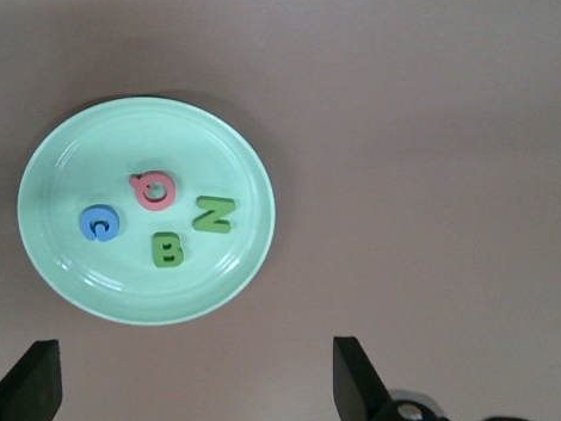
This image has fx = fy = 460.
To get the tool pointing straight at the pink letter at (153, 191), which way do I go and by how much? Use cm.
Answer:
Left 4.7cm, then up 2.5cm.
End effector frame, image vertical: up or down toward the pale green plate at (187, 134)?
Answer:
Up.
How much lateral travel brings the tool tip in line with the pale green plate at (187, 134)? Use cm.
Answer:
Left 1.7cm.
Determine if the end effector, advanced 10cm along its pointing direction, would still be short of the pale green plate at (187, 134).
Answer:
Yes.
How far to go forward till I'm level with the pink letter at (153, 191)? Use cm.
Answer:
21.4cm.
